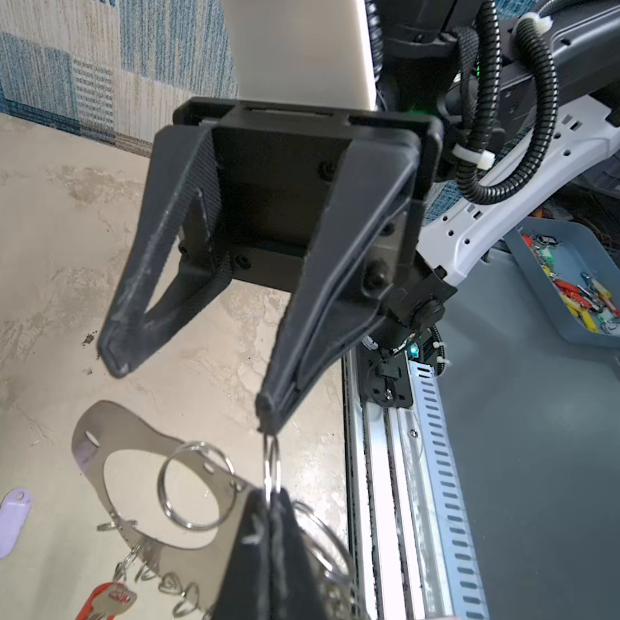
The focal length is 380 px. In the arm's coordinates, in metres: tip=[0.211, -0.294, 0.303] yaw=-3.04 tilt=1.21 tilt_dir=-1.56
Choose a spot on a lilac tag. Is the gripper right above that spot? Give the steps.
Lilac tag: at (9, 521)
Going straight down, the gripper lands at: (190, 605)
Offset right in the image ≈ -0.154 m
Offset up in the image ≈ 0.049 m
Image right, in the arm's axes = (cos(yaw), sin(yaw)) = (cos(-3.04), sin(-3.04)) = (-0.995, -0.101)
Image up, in the arm's axes = (-sin(yaw), cos(yaw)) = (0.101, -0.995)
Move = offset right * image right + offset up * image up = -0.154 * (-0.995, -0.101) + 0.049 * (0.101, -0.995) = (0.158, -0.033) m
Target = tip + move = (0.211, -0.294) + (0.158, -0.033) = (0.369, -0.327) m
Length of the move = sqrt(0.158^2 + (-0.033)^2) = 0.161 m
Lined up (within 0.02 m)? 0.161 >= 0.02, so no
